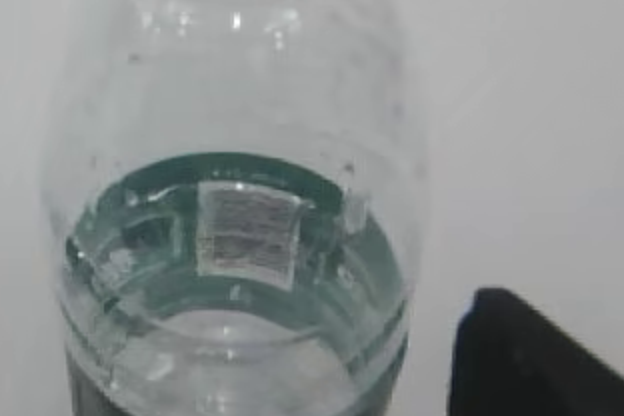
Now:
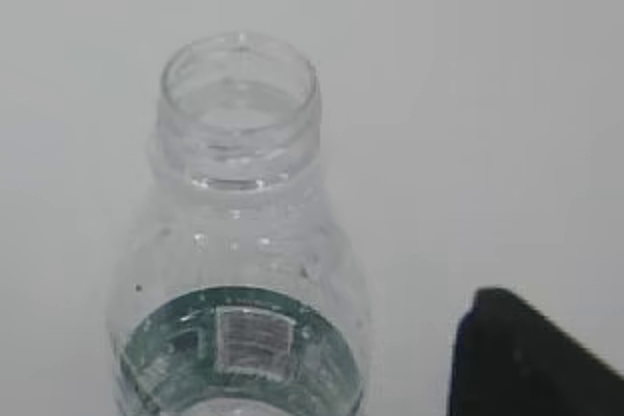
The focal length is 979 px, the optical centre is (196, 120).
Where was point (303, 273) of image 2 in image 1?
[335, 90]
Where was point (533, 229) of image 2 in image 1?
[579, 120]
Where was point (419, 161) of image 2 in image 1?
[439, 43]
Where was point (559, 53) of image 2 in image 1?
out of view
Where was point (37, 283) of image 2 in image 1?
out of view
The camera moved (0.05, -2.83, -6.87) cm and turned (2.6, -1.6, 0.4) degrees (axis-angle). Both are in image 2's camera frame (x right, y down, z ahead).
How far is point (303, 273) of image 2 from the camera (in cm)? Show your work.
Same point in image 1: (335, 90)
Lens distortion: small
Without the rotation = (335, 90) rotated by (-2.6, 1.6, -0.4) degrees = (363, 133)
Parallax in y = 133 - 273 = -140 px
Pixels from centre = 133 - 120 = 13 px
Depth = (focal length * move down - pixels from centre * move ahead) / parallax = (979 * (-2.83) - 13 * (-6.87)) / (-140) = (-2770.57 - (-89.31)) / (-140) = -2681.26 / (-140) = 19.2 cm
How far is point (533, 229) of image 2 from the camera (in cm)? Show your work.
Same point in image 1: (579, 120)
Lens distortion: small
Without the rotation = (579, 120) rotated by (-2.6, 1.6, -0.4) degrees = (611, 162)
Parallax in x = 611 - 533 = 78 px
Pixels from centre = 611 - 196 = 415 px
Depth = (focal length * move right - pixels from centre * move ahead) / parallax = (979 * 0.05 - 415 * (-6.87)) / 78 = (48.95 - (-2851.05)) / 78 = 2900 / 78 = 37.2 cm
